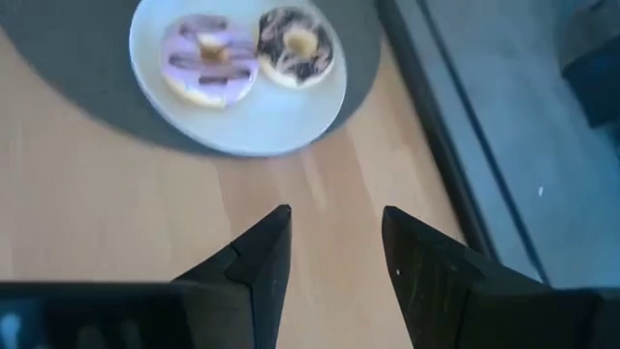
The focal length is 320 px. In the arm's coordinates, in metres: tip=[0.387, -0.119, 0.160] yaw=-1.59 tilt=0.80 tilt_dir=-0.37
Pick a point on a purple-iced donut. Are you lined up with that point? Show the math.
Purple-iced donut: at (208, 58)
Spot straight below the gripper: (253, 269)
Gap right in the image ≈ -0.059 m
Gap up in the image ≈ 0.164 m
Image right, in the arm's axes = (cos(yaw), sin(yaw)) = (cos(-1.59), sin(-1.59)) = (-0.019, -1.000)
Image up, in the arm's axes = (-sin(yaw), cos(yaw)) = (1.000, -0.019)
Move = gap right × image right + gap up × image up = -0.059 × (-0.019, -1.000) + 0.164 × (1.000, -0.019) = (0.165, 0.056) m
New position = tip + move = (0.387, -0.119) + (0.165, 0.056) = (0.552, -0.063) m
Length of the move = √(0.165² + 0.056²) = 0.174 m
Lined up (within 0.02 m)? 0.174 ≥ 0.02, so no
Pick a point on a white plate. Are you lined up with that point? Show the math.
White plate: at (253, 127)
Spot straight below the gripper: (253, 269)
Gap right in the image ≈ -0.013 m
Gap up in the image ≈ 0.122 m
Image right, in the arm's axes = (cos(yaw), sin(yaw)) = (cos(-1.59), sin(-1.59)) = (-0.019, -1.000)
Image up, in the arm's axes = (-sin(yaw), cos(yaw)) = (1.000, -0.019)
Move = gap right × image right + gap up × image up = -0.013 × (-0.019, -1.000) + 0.122 × (1.000, -0.019) = (0.122, 0.011) m
New position = tip + move = (0.387, -0.119) + (0.122, 0.011) = (0.509, -0.108) m
Length of the move = √(0.122² + 0.011²) = 0.122 m
Lined up (within 0.02 m)? 0.122 ≥ 0.02, so no
